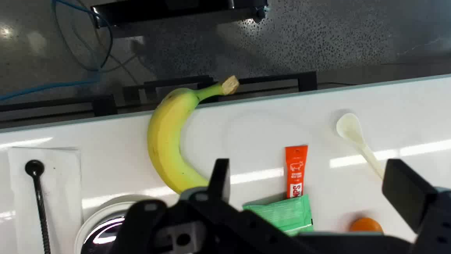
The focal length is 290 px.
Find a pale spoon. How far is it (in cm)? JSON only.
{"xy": [351, 131], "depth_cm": 43.4}
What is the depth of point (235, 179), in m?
0.427
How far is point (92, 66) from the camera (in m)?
1.131
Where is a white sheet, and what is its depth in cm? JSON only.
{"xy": [64, 195], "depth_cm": 38.6}
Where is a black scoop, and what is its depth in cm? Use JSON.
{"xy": [41, 219], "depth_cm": 37.8}
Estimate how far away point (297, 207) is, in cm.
43.0
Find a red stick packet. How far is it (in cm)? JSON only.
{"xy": [295, 156], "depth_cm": 42.8}
